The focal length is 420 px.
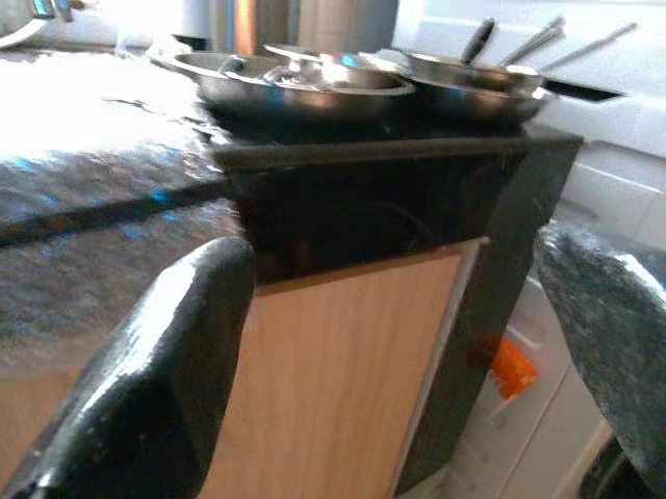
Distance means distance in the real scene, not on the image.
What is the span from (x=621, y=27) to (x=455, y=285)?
30.9 cm

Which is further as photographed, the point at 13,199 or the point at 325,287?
the point at 325,287

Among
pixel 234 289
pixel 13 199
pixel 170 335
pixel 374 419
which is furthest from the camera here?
pixel 374 419

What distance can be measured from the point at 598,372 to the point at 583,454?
22.33 inches

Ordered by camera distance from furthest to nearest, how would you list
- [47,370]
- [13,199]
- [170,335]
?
[47,370] > [13,199] > [170,335]

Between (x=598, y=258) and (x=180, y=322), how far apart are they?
0.241 feet

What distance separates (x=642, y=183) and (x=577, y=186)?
6.5 cm

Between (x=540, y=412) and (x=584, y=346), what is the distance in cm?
57.1

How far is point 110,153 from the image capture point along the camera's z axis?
0.637ft

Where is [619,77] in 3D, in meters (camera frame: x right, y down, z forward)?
(0.296, -0.168, 0.430)

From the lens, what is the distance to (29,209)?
0.180 m

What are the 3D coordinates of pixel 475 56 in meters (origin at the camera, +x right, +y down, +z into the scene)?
(0.151, -0.196, 0.444)

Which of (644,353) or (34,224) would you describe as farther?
(34,224)

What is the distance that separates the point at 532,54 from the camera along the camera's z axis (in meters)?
0.488

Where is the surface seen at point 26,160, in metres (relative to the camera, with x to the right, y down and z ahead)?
(-0.132, -0.034, 0.179)

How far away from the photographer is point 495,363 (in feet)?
1.839

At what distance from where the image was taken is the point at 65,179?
18.5 centimetres

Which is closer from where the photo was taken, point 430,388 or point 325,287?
point 325,287

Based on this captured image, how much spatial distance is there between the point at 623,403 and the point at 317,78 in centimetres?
31.4

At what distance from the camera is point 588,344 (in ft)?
0.256

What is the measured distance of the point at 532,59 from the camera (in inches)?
19.29

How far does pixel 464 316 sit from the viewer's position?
1.625 feet

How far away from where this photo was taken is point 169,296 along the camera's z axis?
0.222 ft
